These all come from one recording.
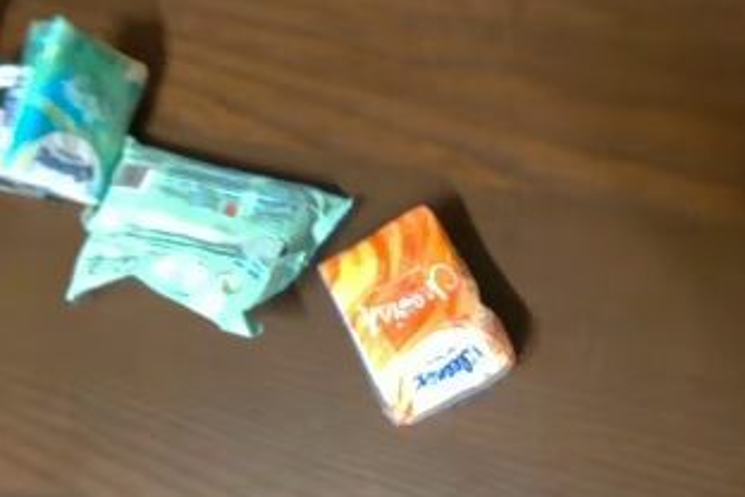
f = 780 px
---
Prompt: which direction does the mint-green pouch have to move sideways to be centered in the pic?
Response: right

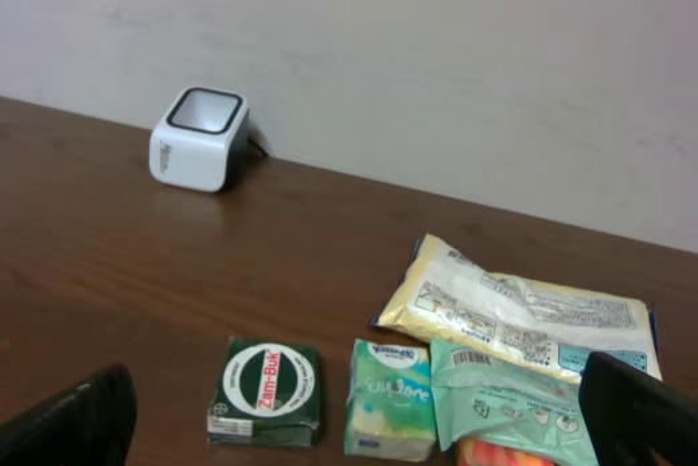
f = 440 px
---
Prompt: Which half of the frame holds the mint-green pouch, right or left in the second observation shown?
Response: right

